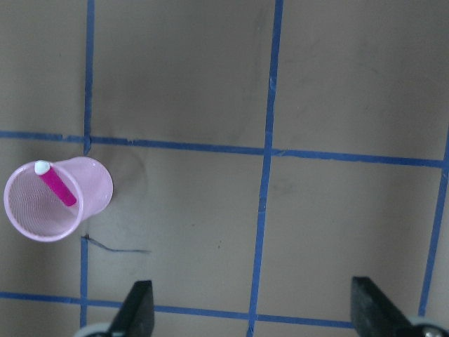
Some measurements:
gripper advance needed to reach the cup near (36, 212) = 9.2 inches
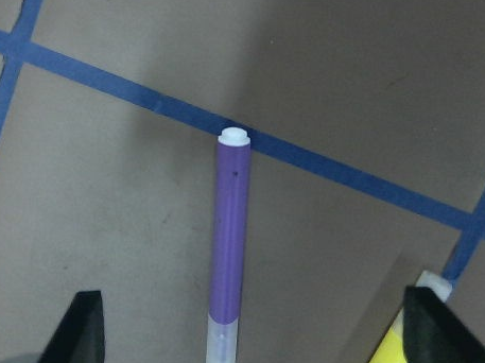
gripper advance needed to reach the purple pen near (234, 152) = 2.8 inches
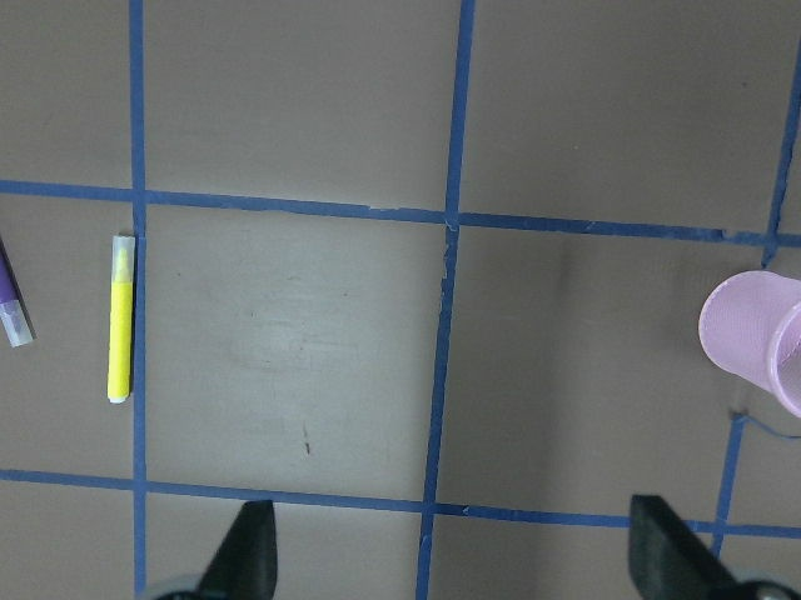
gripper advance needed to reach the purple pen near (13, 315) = 11.7 inches
